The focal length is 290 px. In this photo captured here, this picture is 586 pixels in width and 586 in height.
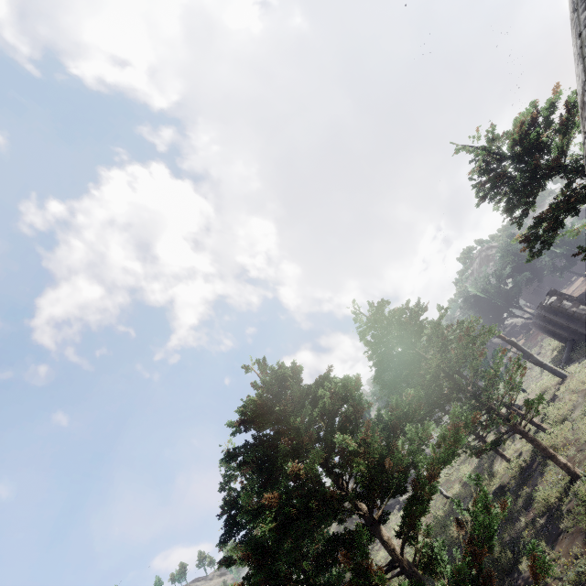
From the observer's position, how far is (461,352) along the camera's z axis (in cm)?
1390

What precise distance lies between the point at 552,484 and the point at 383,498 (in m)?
11.7

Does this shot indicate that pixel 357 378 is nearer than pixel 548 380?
Yes

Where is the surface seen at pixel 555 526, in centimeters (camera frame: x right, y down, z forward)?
(967, 862, 1080)

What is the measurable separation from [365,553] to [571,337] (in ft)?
109

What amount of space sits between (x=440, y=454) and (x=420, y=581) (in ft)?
7.18

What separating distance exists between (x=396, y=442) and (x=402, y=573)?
275cm

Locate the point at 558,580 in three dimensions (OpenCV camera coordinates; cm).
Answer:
(803, 869, 888)

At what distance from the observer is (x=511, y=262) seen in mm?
54562

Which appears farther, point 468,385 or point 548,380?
point 548,380

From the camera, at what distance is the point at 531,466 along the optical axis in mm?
16062

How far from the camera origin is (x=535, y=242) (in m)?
11.1

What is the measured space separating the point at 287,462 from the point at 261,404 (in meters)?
1.59

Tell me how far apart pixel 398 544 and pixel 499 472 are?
12731 millimetres

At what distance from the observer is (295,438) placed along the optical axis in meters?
6.77

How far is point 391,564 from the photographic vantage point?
601 centimetres

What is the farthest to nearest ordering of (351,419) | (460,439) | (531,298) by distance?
(531,298) > (351,419) > (460,439)

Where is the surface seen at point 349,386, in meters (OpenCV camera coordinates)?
(1.33, 2.21, 6.91)

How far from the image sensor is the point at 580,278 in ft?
172

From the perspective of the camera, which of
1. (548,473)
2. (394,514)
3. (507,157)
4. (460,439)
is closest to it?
(460,439)

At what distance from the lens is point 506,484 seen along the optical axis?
16.6m

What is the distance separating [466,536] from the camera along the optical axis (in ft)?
53.2

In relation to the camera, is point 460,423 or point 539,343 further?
point 539,343
